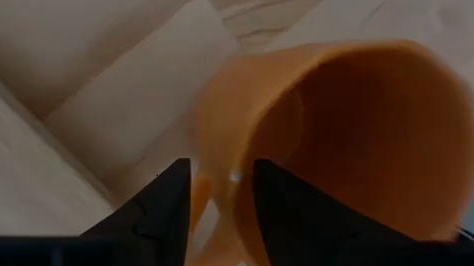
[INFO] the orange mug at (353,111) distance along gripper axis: 5 centimeters
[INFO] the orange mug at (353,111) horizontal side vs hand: right
